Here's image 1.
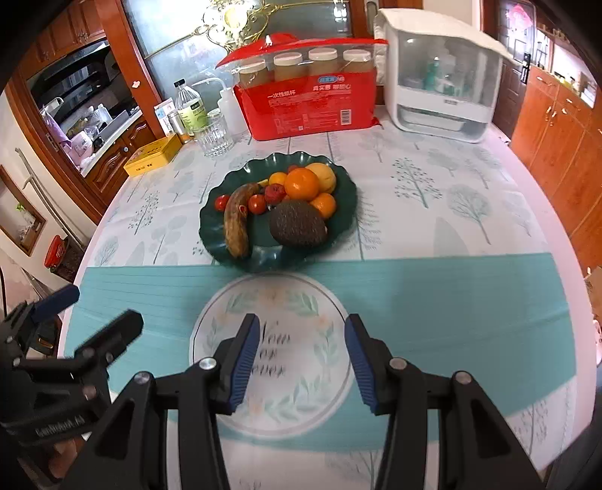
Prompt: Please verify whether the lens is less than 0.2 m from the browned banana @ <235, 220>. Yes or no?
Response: no

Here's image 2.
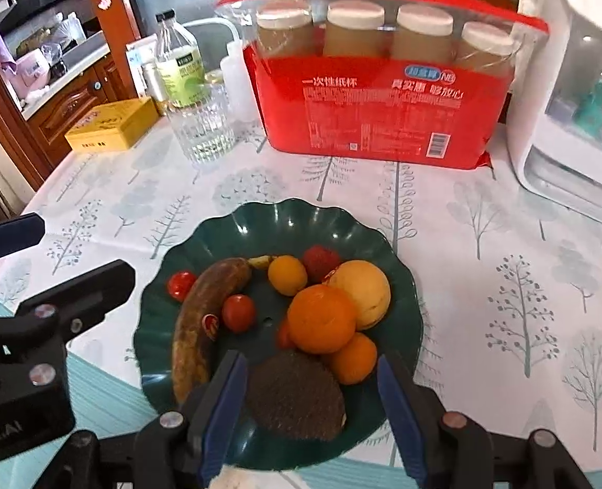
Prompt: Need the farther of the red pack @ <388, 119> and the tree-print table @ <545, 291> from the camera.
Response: the red pack

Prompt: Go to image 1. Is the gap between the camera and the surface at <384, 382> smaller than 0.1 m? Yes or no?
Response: yes

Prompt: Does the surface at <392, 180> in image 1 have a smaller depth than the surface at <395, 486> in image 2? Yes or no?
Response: no

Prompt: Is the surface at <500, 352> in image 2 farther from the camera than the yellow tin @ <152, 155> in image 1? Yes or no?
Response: no

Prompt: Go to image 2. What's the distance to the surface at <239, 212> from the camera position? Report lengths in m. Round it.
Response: 0.32 m

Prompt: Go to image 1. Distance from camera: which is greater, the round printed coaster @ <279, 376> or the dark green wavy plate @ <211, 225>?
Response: the dark green wavy plate

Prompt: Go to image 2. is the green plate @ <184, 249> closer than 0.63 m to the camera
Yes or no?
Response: yes

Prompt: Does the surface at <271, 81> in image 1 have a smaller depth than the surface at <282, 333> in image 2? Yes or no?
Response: no

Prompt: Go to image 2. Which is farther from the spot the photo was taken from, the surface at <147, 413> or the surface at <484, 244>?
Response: the surface at <484, 244>

